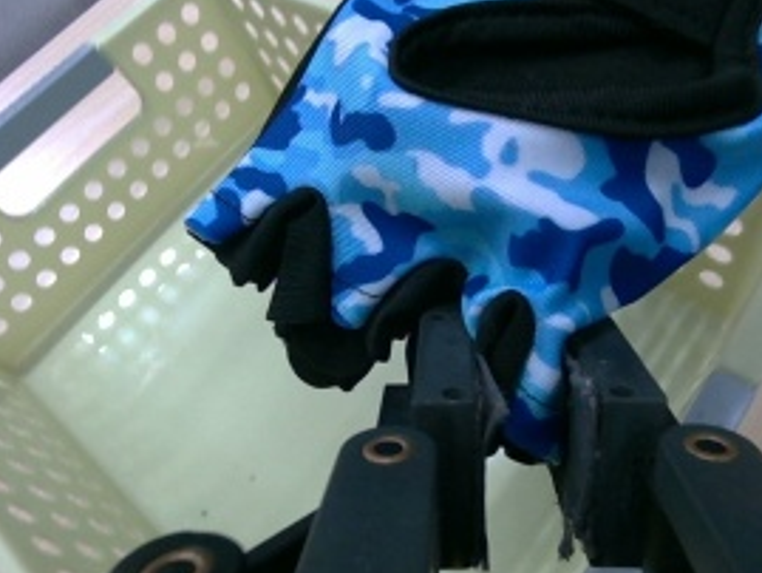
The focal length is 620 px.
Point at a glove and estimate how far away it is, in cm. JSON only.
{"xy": [539, 117], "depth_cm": 8.3}
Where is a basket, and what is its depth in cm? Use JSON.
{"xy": [100, 409], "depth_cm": 27.1}
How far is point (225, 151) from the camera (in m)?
0.331
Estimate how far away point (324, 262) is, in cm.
9.1
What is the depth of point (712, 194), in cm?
8.7
